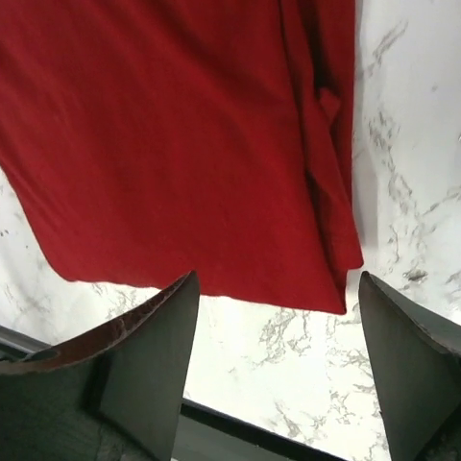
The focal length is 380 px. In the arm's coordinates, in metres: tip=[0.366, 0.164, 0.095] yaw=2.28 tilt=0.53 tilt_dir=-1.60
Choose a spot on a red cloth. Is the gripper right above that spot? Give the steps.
Red cloth: at (168, 138)
Where the gripper would land: (330, 210)
Gap right in the picture ≈ -0.095 m
Gap up in the picture ≈ 0.032 m
Picture right, in the arm's axes = (cos(yaw), sin(yaw)) = (cos(2.28), sin(2.28)) = (-0.651, 0.759)
Picture up, in the arm's axes = (-sin(yaw), cos(yaw)) = (-0.759, -0.651)
Move = gap right * picture right + gap up * picture up = -0.095 * (-0.651, 0.759) + 0.032 * (-0.759, -0.651) = (0.038, -0.093) m
Goal = tip + move = (0.366, 0.164) + (0.038, -0.093) = (0.404, 0.071) m
Distance to move = sqrt(0.038^2 + (-0.093)^2) = 0.100 m
Lined up (within 0.02 m)? 0.100 >= 0.02, so no
